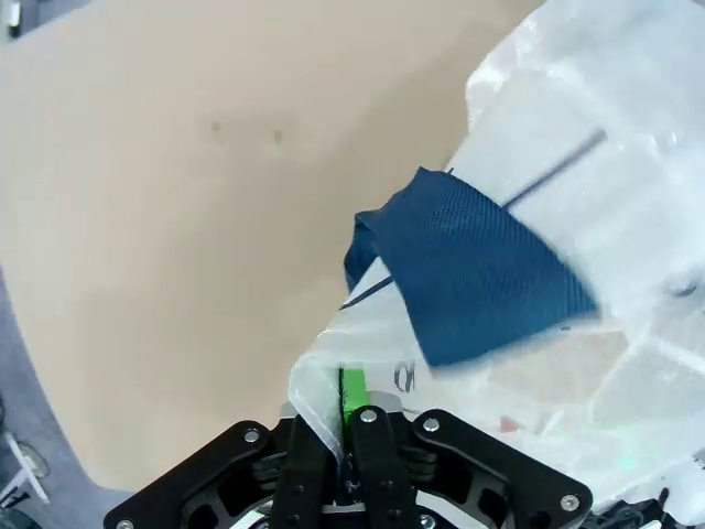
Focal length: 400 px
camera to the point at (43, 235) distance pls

~350 mm

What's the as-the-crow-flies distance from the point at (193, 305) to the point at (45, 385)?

~272 mm

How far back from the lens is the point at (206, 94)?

~326 mm

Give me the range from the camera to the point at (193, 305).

~378 mm

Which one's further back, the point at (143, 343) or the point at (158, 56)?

the point at (143, 343)

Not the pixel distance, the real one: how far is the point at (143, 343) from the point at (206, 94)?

~265 mm

